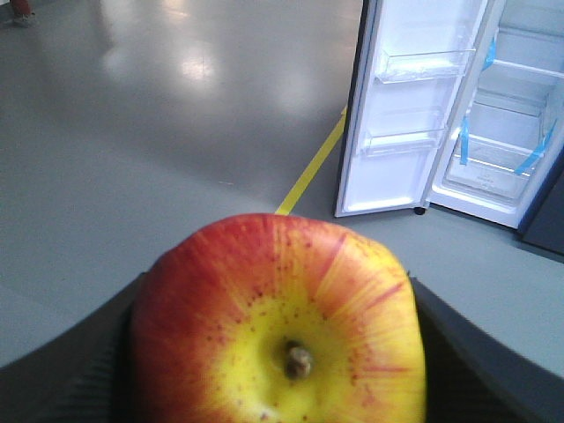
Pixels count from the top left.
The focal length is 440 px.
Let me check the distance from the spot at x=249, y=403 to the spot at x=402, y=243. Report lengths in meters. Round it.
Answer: 1.7 m
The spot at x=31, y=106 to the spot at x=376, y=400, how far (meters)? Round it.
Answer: 2.7 m
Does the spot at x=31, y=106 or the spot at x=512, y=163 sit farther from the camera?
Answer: the spot at x=31, y=106
